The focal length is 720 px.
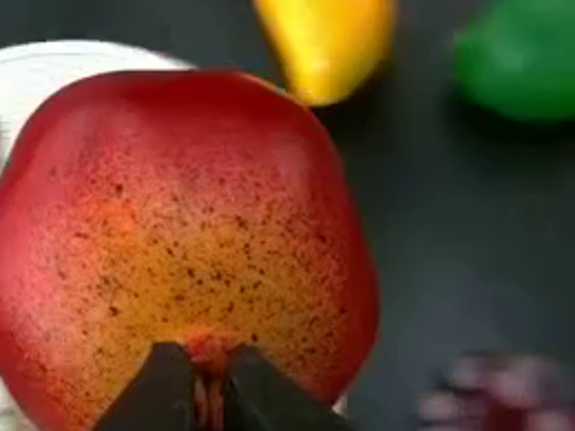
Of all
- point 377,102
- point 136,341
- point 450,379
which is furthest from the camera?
point 377,102

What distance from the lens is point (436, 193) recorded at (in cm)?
38.9

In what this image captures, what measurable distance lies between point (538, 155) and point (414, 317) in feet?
0.339

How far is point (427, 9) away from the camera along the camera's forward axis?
423mm

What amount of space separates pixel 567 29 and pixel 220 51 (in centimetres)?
17.8

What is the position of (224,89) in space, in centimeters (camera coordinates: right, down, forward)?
(-1.2, -2.3, 13.4)

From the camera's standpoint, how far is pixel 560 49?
351mm

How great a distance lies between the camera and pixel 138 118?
0.404ft

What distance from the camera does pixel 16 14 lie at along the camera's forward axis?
1.467 feet

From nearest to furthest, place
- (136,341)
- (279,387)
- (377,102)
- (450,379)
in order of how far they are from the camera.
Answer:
(279,387) < (136,341) < (450,379) < (377,102)

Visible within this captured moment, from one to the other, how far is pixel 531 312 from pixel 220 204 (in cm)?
28.0

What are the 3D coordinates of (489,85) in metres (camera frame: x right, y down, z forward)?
(0.092, -0.061, 0.368)

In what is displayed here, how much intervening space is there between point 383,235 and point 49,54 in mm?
230

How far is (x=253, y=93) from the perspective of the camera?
13.5 cm

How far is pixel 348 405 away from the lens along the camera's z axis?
35.7cm

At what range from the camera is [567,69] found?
35.3 centimetres

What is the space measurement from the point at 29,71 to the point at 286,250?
0.360m

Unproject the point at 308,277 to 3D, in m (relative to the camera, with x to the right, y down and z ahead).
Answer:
(0.003, 0.010, 0.123)

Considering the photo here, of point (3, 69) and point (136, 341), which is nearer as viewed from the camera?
point (136, 341)

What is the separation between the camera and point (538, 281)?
37.0 cm

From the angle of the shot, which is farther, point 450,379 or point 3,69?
point 3,69

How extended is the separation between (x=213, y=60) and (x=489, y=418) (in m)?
0.242
